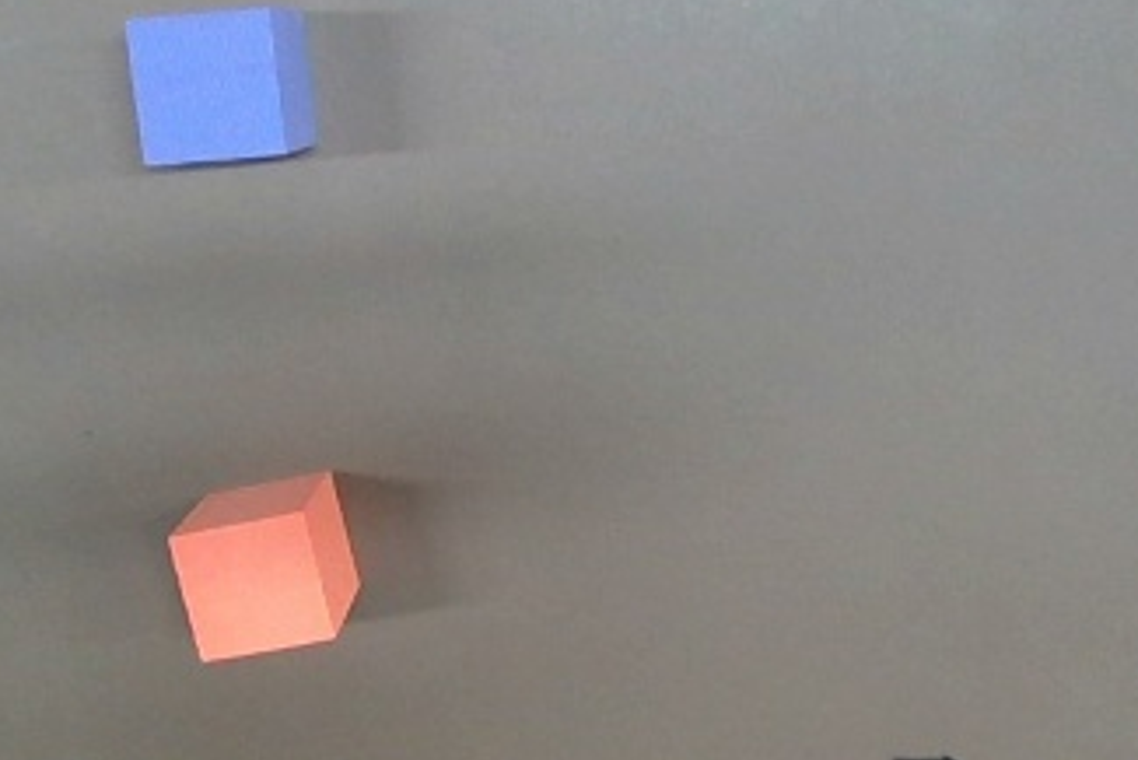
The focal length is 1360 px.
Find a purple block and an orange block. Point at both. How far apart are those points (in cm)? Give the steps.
Purple block: at (218, 82), depth ≈ 54.2 cm
Orange block: at (264, 562), depth ≈ 58.5 cm
Offset across the image ≈ 20.1 cm
Depth offset = 58.5 − 54.2 = 4.3 cm
Total distance = √(offset across the image² + depth offset²) = √(20.1² + 4.3²) = 20.6 cm
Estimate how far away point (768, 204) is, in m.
0.61
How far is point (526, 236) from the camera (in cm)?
61.6
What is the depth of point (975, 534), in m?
0.64
